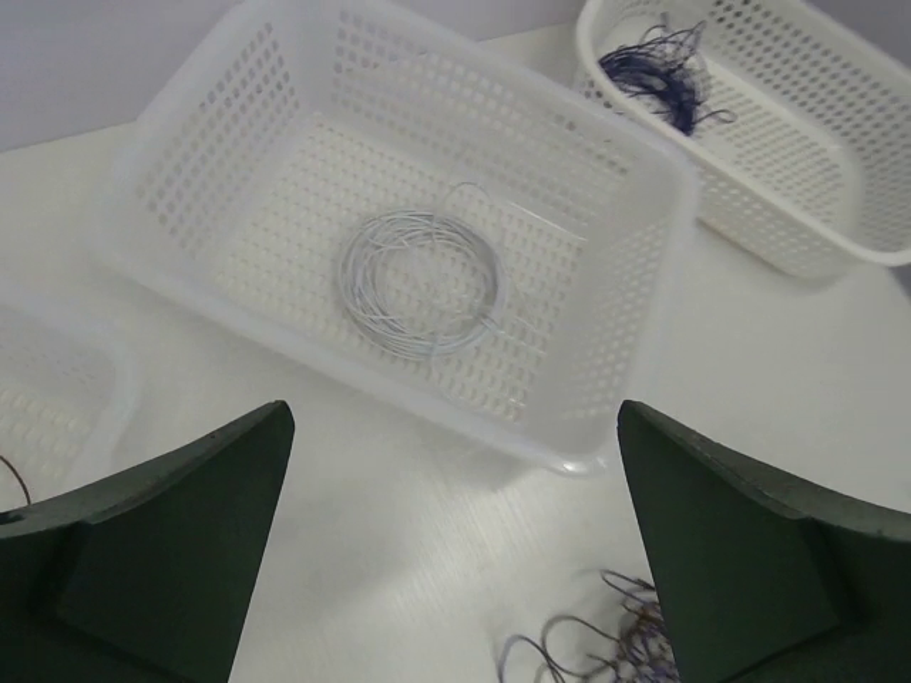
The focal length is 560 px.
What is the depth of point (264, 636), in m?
0.359
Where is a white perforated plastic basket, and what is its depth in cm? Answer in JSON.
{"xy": [318, 117], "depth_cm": 47.4}
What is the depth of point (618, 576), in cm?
40.4
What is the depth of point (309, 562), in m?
0.376
